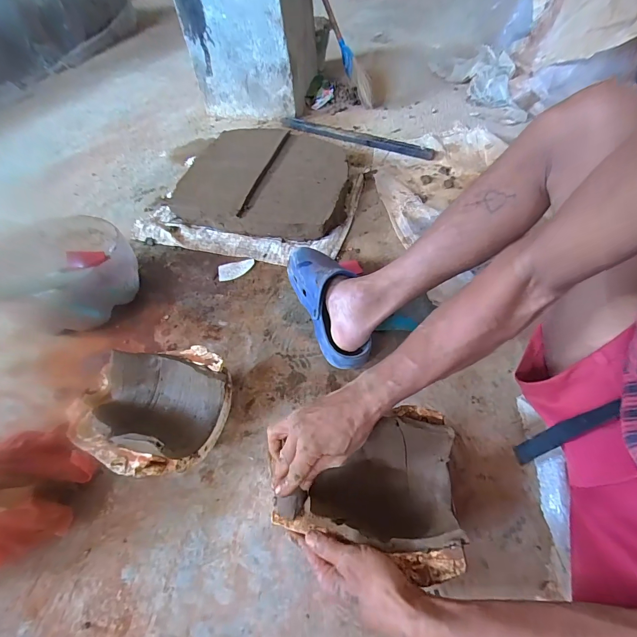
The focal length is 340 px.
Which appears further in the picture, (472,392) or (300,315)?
(300,315)

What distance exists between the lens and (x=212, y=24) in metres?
1.115

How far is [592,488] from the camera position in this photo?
36.1 centimetres

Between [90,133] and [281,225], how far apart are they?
1.005 m

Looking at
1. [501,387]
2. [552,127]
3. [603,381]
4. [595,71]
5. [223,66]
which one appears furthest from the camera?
[223,66]

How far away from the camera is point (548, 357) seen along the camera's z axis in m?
0.454

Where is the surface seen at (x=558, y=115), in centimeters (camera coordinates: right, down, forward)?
(29.5, -25.0, 41.8)

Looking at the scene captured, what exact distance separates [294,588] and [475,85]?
1525 mm

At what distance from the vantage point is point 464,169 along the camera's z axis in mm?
927

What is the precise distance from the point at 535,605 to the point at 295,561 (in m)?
0.270

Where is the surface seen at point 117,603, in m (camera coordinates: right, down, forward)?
(-0.247, 0.350, 0.415)

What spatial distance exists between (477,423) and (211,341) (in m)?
0.480

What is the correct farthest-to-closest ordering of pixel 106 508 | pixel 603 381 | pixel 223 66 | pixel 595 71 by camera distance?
pixel 223 66, pixel 595 71, pixel 106 508, pixel 603 381

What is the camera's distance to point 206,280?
2.455 ft

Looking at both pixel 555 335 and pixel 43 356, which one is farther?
pixel 43 356

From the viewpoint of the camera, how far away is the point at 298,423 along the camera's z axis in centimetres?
38.8

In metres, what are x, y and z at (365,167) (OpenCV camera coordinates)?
(0.136, -0.435, 0.974)

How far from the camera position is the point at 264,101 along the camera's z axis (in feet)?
3.995

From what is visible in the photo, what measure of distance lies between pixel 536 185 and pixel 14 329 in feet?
3.108

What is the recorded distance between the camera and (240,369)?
0.603 meters

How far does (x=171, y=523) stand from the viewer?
46.5 cm

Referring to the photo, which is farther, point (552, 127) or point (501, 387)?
point (501, 387)

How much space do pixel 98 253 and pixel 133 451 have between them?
532 millimetres
